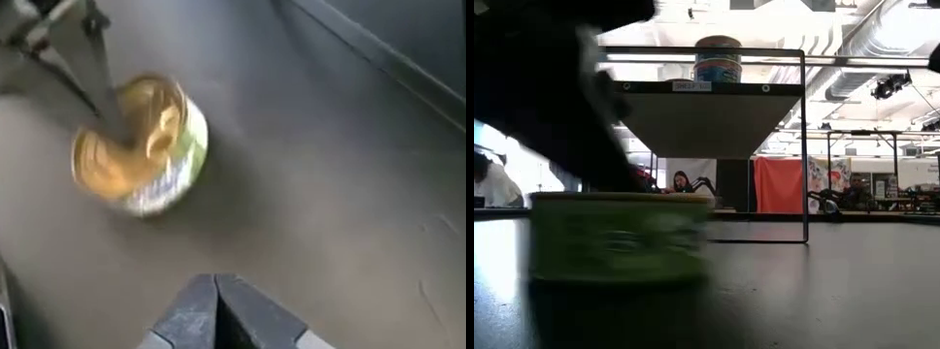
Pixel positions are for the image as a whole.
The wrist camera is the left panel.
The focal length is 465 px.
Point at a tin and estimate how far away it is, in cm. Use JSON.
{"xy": [144, 151], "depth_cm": 28.3}
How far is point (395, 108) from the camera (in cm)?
23.0
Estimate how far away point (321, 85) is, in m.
0.261
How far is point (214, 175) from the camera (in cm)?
27.7
